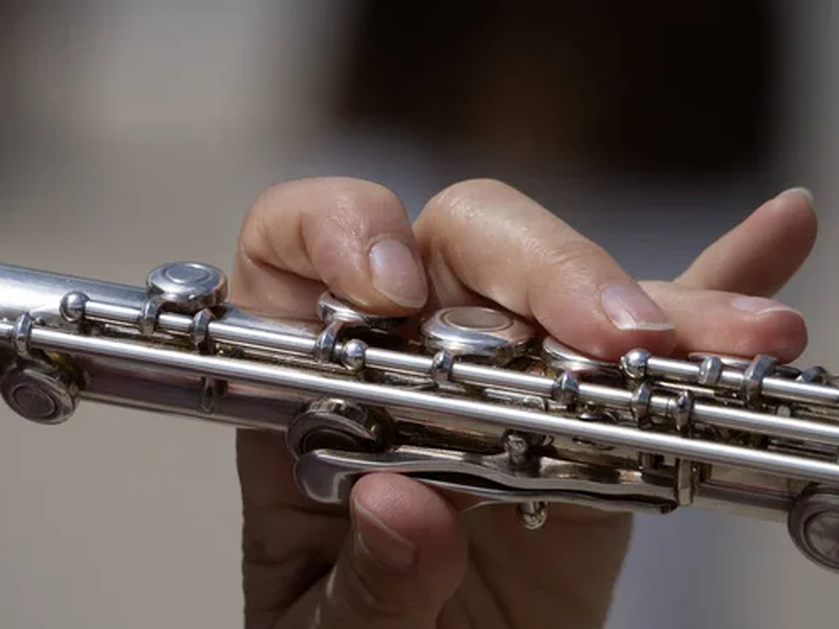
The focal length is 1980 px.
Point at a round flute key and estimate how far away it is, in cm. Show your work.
Position in the image: (478, 333)
Edge pixels: (421, 329), (535, 338)
Size in the image = sqrt((535 - 421)^2 + (338 - 329)^2) = 114 px
Actual size ≈ 1.7 cm
Distance from the camera = focal length * actual size / size in the image = 1980 * 1.7 / 114 = 29.5 cm
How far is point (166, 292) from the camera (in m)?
0.299
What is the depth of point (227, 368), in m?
0.292
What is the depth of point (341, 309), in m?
0.302
